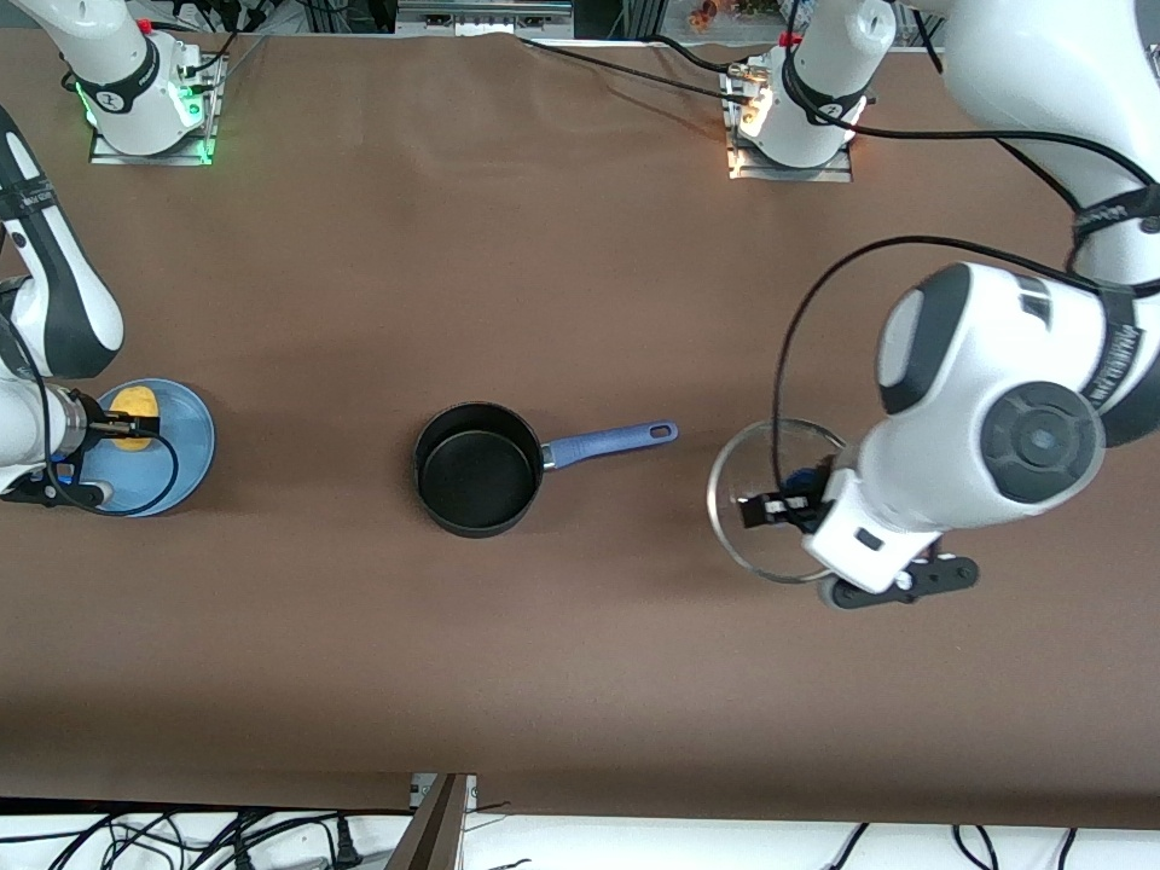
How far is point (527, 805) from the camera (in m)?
0.95
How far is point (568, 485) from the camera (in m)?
1.08
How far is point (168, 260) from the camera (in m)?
1.20
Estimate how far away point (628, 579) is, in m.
1.05
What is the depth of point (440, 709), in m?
0.99
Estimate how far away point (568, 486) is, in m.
1.08
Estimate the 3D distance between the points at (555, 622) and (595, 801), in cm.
21.6
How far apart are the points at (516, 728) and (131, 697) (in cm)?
48.7
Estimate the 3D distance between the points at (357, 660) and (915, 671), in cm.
71.4
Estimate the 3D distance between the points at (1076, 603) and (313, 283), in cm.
113.6
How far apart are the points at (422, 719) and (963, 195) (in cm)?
113.8
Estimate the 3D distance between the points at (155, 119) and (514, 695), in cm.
100.3
